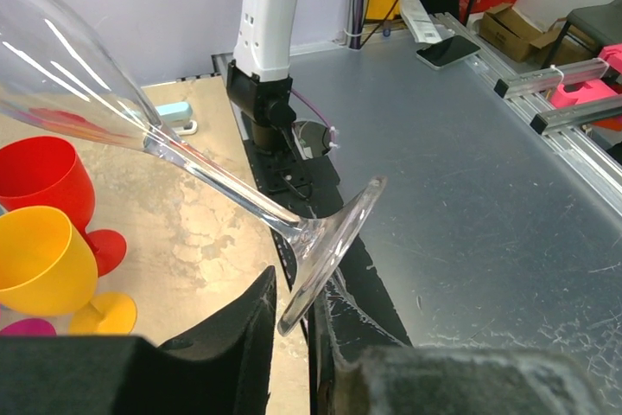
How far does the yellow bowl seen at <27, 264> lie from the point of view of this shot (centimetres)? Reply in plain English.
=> That's 35.4 cm.
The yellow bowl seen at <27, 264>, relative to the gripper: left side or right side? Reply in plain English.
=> From what I can see, left.
